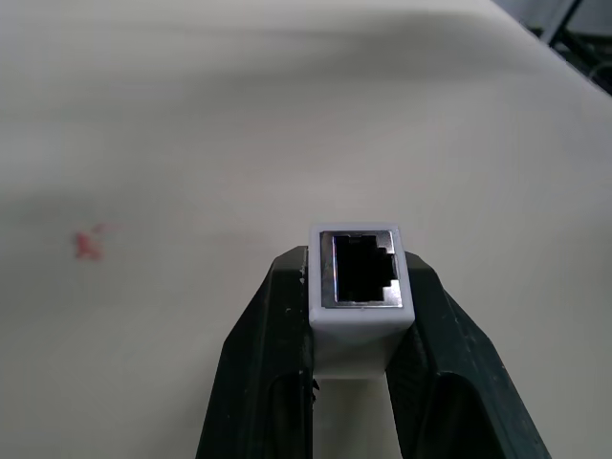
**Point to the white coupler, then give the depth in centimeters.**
x=360, y=324, 6.6 centimetres

